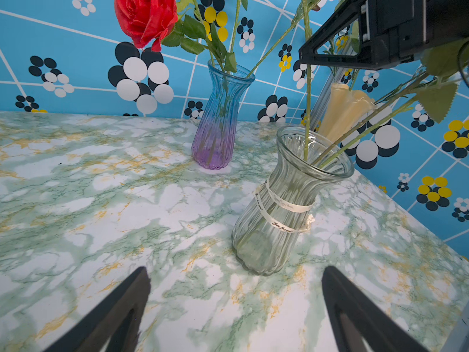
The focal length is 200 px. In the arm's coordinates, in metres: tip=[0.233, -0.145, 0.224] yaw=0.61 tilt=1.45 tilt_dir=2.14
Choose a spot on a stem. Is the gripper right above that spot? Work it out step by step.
Stem: pixel (331, 147)
Spot straight below the gripper: below the image
Offset right in the image ≈ 0.132 m
Offset up in the image ≈ 0.173 m
Image right, in the arm's axes = (cos(yaw), sin(yaw)) = (cos(0.61), sin(0.61)) = (0.820, 0.573)
Image up, in the arm's axes = (-sin(yaw), cos(yaw)) = (-0.573, 0.820)
Move = offset right × image right + offset up × image up = 0.132 × (0.820, 0.573) + 0.173 × (-0.573, 0.820) = (0.009, 0.217) m
Target = tip + move = (0.233, -0.145) + (0.009, 0.217) = (0.242, 0.072) m
Distance to move = √(0.009² + 0.217²) = 0.217 m
Lined up (within 0.02 m)? 0.217 ≥ 0.02, so no
